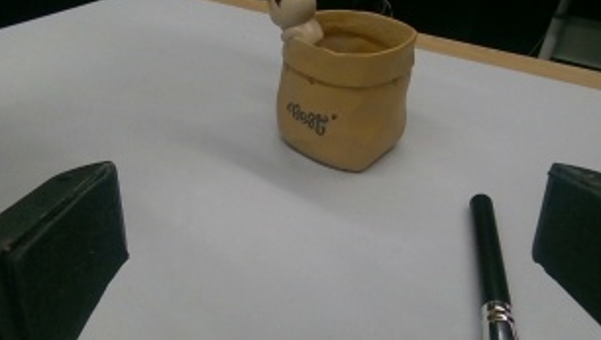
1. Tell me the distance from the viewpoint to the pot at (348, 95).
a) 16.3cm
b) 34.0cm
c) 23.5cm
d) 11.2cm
c
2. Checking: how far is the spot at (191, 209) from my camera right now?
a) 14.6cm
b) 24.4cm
b
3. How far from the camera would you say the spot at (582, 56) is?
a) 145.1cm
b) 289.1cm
a
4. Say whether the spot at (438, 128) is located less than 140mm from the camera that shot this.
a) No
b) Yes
a
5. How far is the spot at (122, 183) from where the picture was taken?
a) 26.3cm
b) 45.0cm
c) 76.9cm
a
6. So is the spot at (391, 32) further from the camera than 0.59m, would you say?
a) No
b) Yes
a
